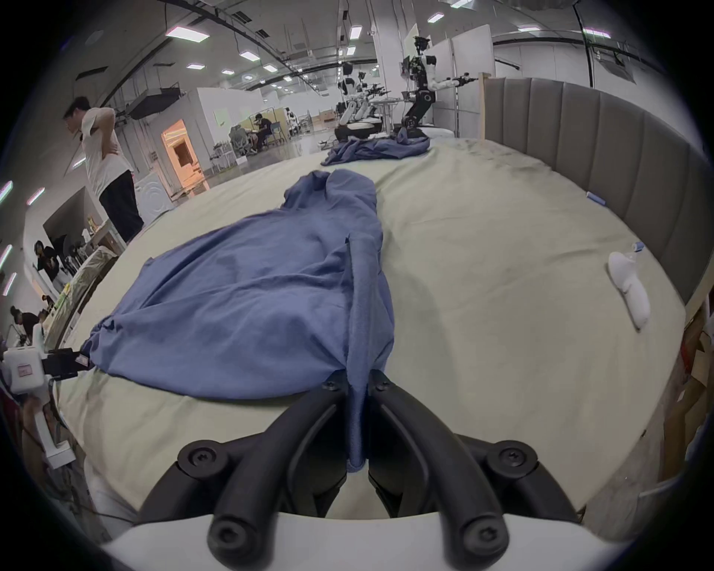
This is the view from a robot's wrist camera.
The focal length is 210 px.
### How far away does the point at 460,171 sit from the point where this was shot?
Roughly 42 centimeters.

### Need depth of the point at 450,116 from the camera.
Looks like 241 centimeters.

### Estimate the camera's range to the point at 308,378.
It's 13 centimeters away.

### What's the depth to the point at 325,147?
Roughly 335 centimeters.

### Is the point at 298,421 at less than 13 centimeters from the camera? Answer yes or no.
Yes.

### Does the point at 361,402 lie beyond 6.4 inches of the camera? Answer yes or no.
No.

